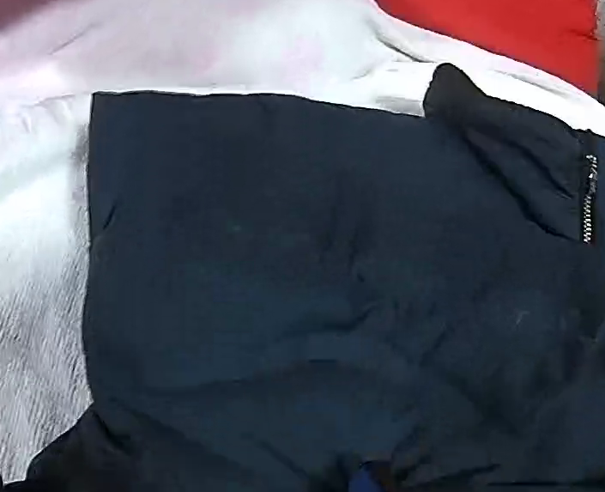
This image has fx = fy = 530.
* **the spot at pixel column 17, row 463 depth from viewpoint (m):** 0.126
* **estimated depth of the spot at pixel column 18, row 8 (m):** 0.305
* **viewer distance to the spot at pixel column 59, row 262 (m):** 0.187
